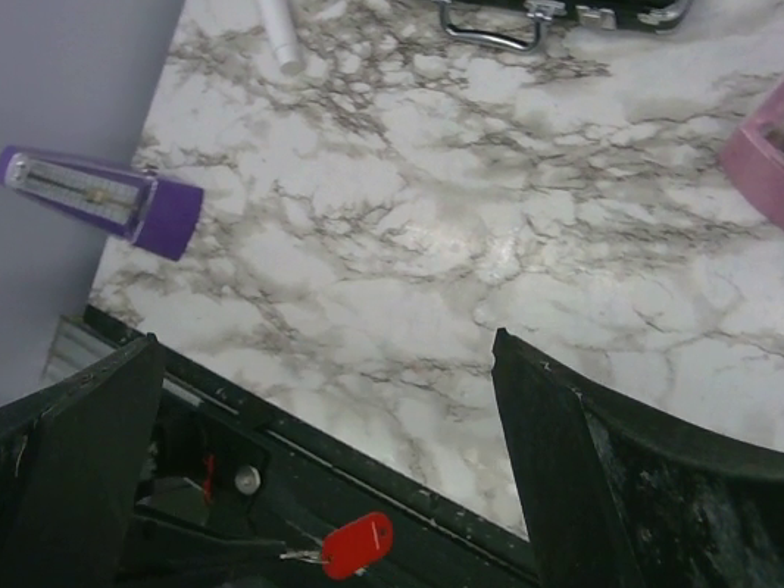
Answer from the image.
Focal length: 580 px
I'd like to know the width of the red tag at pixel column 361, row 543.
About 2.4 centimeters, judging by the image.
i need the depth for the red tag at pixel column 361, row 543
It's 29.3 centimeters away.
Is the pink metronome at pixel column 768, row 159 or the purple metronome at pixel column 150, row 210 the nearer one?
The pink metronome is the nearer one.
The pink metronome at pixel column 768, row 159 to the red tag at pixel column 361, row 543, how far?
Somewhere around 33.1 centimeters.
